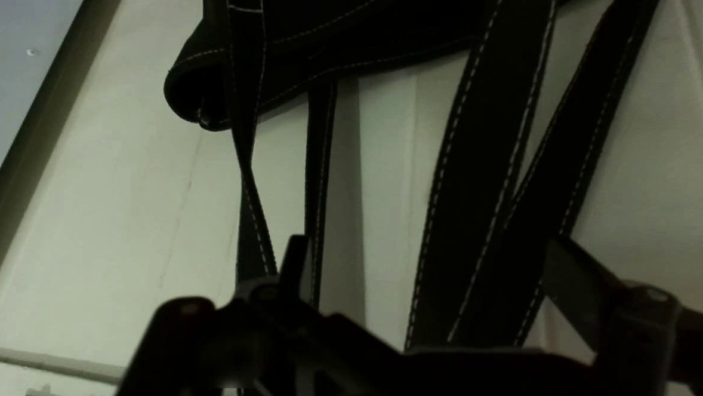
| estimated depth of the surface at (34, 163) | 70.7 cm |
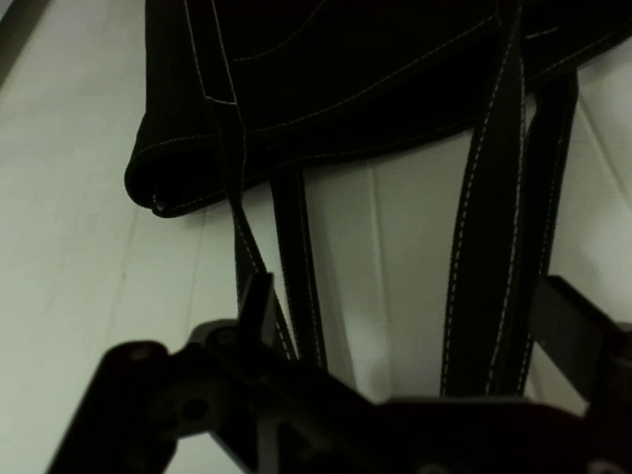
| estimated depth of the surface at (335, 303) | 36.2 cm |
